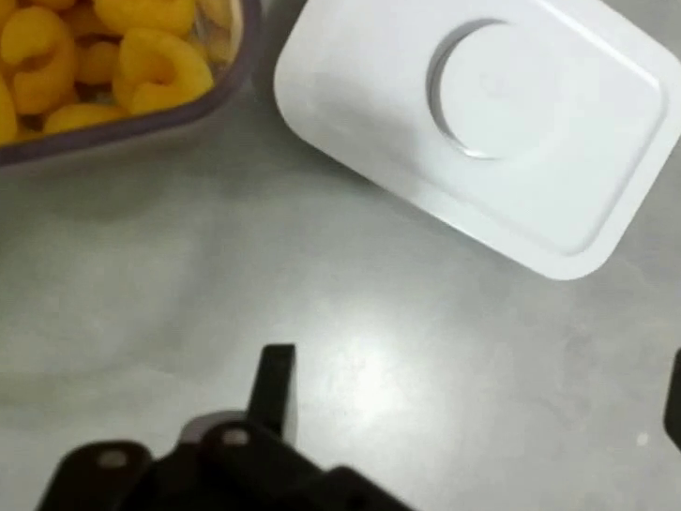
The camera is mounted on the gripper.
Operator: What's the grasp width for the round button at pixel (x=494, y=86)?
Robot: about 5.8 cm
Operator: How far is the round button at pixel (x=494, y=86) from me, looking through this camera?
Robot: about 30.3 cm
